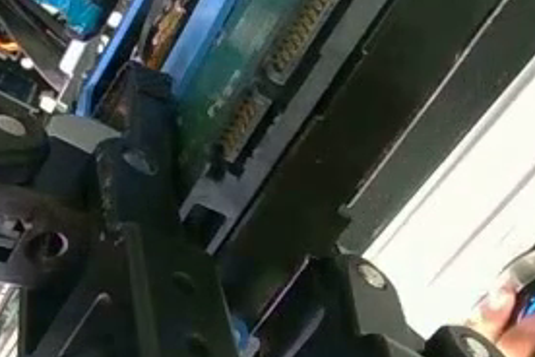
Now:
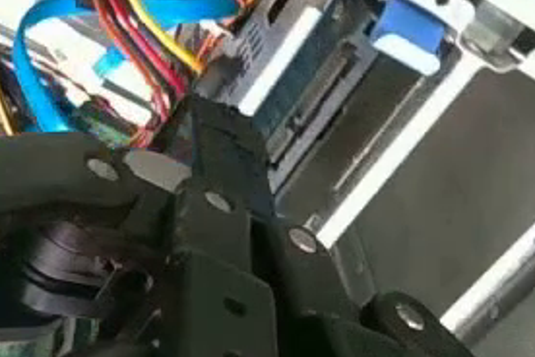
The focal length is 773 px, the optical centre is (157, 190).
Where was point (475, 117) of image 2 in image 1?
out of view
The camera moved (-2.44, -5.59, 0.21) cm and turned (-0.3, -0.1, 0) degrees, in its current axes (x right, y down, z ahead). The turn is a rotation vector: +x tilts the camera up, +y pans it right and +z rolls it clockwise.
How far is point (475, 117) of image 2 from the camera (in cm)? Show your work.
Match in image 1: out of view, so can't triangulate
Estimated depth ≈ 28.2 cm
